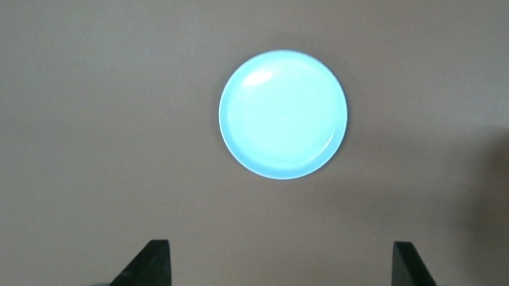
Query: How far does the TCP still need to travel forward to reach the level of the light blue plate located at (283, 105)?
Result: 0.401 metres
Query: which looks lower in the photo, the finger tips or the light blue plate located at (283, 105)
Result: the finger tips
